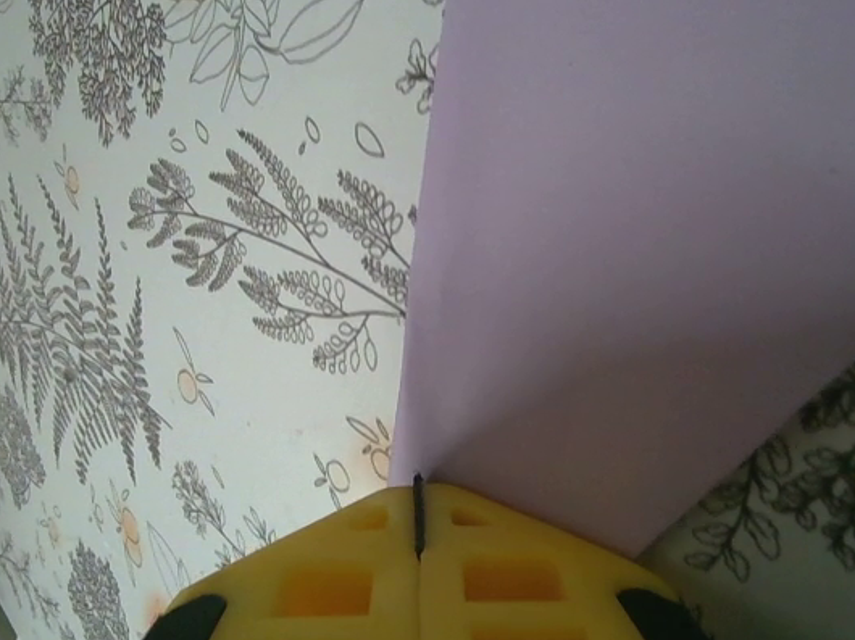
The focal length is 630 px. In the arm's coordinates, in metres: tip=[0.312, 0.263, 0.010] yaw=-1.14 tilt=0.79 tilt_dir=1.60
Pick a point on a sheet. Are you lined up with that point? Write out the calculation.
Sheet: pixel (650, 184)
Where the gripper would land if it went straight down: (433, 512)
Error right in the picture ≈ 0.032 m
Error up in the picture ≈ 0.048 m
Picture right, in the arm's axes = (cos(yaw), sin(yaw)) = (cos(-1.14), sin(-1.14)) = (0.418, -0.909)
Picture up, in the arm's axes = (-sin(yaw), cos(yaw)) = (0.909, 0.418)
Move = error right * picture right + error up * picture up = 0.032 * (0.418, -0.909) + 0.048 * (0.909, 0.418) = (0.057, -0.009) m
Target = tip + move = (0.312, 0.263) + (0.057, -0.009) = (0.369, 0.254) m
Length of the move = sqrt(0.057^2 + (-0.009)^2) = 0.058 m
Lined up (within 0.02 m)? 0.058 >= 0.02, so no
